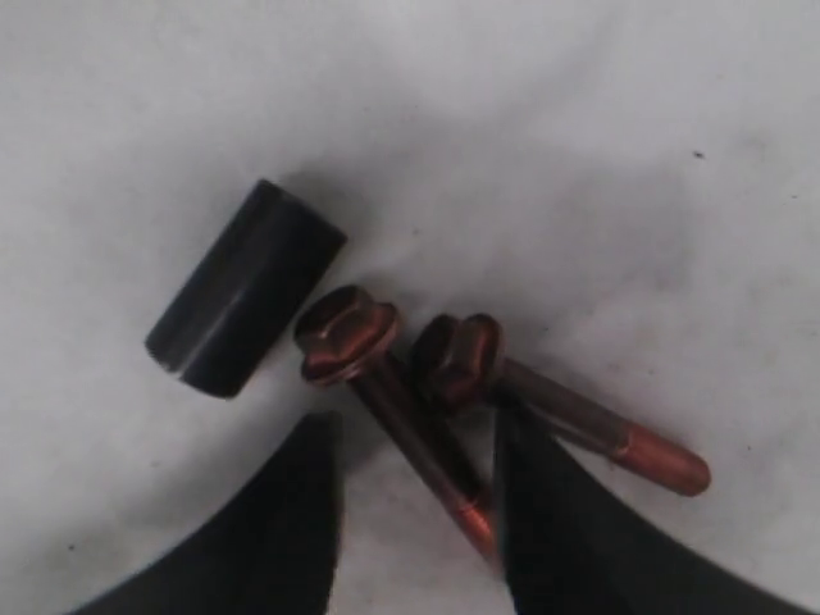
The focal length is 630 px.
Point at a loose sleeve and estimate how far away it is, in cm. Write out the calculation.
Pixel: (244, 305)
Edge pixels: (182, 380), (307, 206)
Size in the image = √((307 - 182)² + (380 - 206)²) = 214 px
Physical size ≈ 3.3 cm
Distance = focal length × physical size / size in the image = 630 × 3.3 / 214 = 9.7 cm
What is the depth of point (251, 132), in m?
0.110
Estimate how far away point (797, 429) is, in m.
0.156
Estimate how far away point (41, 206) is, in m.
0.104
